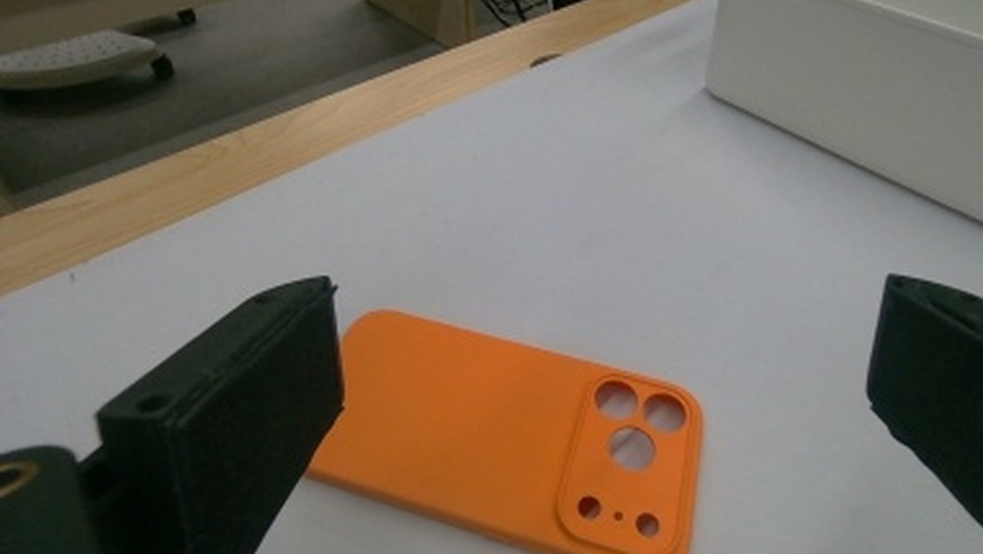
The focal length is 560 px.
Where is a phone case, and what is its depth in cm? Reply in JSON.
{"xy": [515, 452], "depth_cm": 20.2}
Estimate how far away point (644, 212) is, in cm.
31.3
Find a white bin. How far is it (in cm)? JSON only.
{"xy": [904, 96], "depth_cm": 30.3}
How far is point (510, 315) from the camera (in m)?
0.26
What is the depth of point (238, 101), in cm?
145.5
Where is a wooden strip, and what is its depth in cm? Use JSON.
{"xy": [261, 148], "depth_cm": 37.5}
